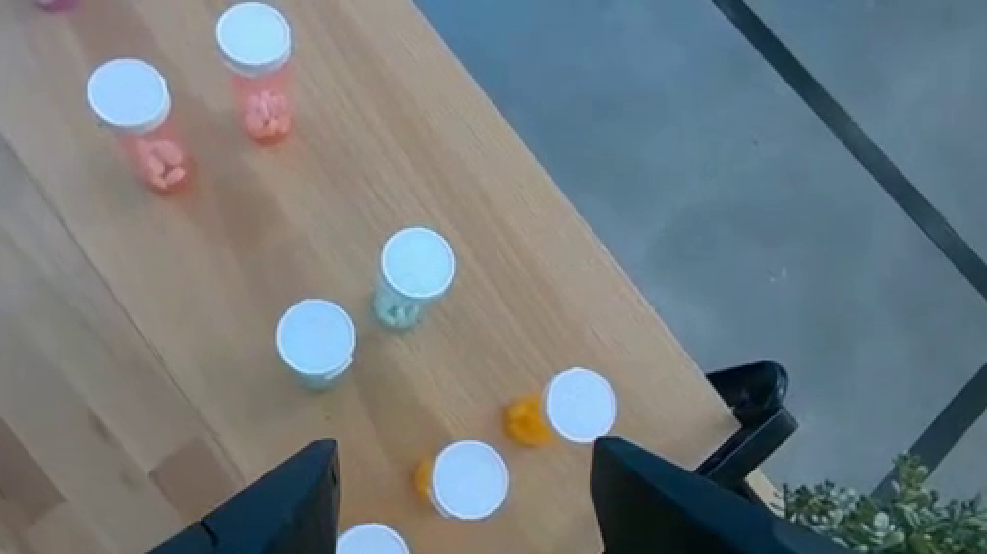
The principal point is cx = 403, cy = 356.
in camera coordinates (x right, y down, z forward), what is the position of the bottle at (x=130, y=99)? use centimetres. (-9.8, -8.9, 21.9)
